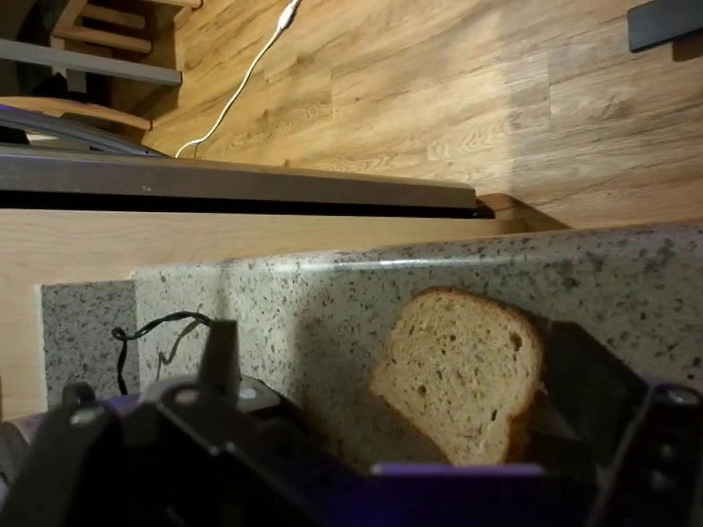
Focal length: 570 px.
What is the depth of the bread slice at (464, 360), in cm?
29.2
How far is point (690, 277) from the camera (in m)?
0.209
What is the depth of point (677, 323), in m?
0.214
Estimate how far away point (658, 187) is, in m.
0.968
